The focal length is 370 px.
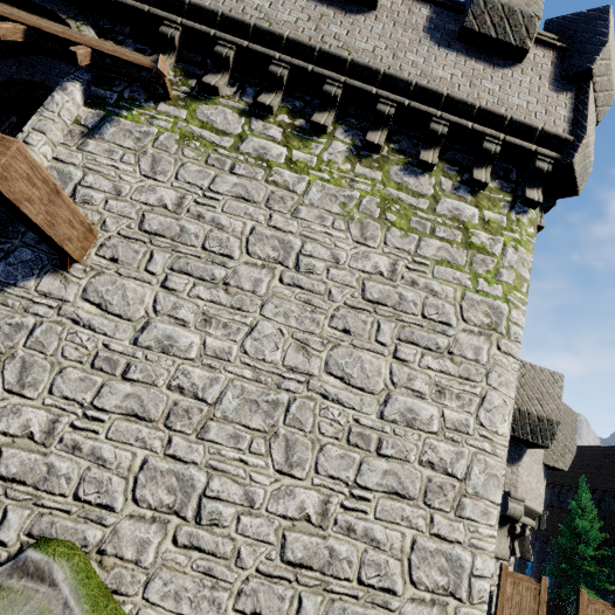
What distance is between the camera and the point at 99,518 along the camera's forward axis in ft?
14.7

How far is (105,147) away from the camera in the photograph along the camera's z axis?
248 inches

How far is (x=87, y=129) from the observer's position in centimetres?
639

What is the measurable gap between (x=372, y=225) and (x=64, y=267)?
4.58 m

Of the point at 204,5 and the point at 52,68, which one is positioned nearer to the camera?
the point at 204,5

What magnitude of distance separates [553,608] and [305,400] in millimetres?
42421

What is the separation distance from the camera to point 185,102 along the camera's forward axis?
676cm

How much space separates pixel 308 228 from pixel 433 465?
397 centimetres

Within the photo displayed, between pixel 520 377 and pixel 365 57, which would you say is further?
pixel 520 377

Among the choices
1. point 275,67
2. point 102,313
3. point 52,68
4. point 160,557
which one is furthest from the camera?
point 52,68

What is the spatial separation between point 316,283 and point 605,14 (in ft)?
26.4

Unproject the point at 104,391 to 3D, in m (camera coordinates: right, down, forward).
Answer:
(-2.59, 1.09, 4.97)

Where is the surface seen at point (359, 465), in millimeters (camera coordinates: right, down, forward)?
(700, 2097, 4840)

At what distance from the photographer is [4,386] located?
16.1 ft

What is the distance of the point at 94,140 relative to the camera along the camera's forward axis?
632cm

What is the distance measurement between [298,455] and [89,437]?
2592 millimetres

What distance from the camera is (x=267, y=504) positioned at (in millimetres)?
4618

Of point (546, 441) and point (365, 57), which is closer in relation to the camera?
point (365, 57)

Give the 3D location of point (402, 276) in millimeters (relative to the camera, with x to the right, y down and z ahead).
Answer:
(1534, -484, 5878)

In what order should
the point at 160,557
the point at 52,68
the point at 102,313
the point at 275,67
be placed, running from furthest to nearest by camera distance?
the point at 52,68
the point at 275,67
the point at 102,313
the point at 160,557

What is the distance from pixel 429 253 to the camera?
6.07 meters

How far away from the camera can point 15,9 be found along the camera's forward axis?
6.98 m

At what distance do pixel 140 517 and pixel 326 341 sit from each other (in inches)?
123
